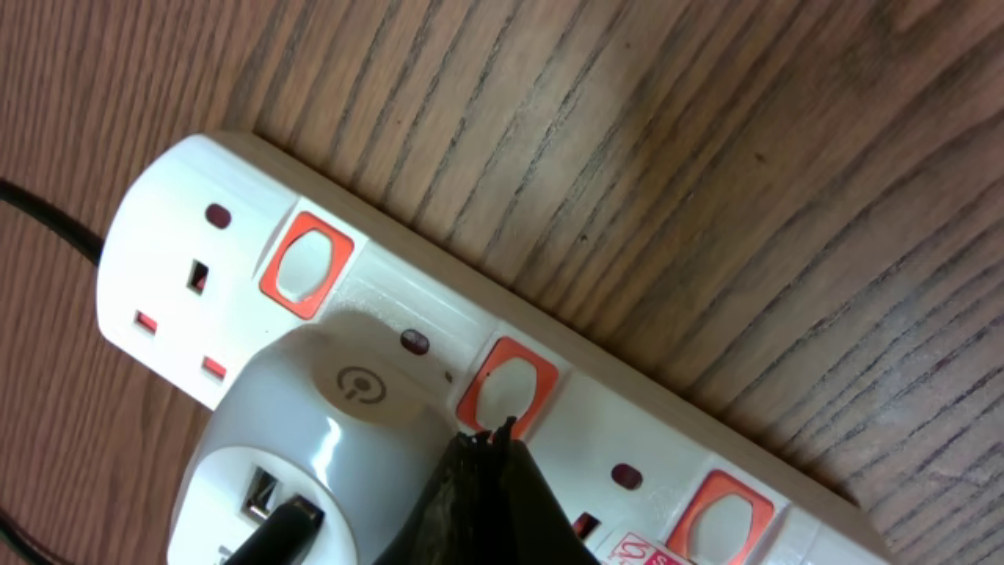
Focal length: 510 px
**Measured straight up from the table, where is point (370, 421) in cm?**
5.3 cm.

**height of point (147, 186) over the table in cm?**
2.6 cm.

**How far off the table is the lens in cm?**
12.1 cm.

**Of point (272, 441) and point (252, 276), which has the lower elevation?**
Point (252, 276).

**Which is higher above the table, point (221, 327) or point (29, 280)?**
Point (221, 327).

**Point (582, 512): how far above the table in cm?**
2.6 cm.

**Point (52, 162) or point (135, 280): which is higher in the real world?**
Point (135, 280).

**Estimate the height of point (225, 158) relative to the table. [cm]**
2.1 cm.

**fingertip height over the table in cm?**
4.3 cm.

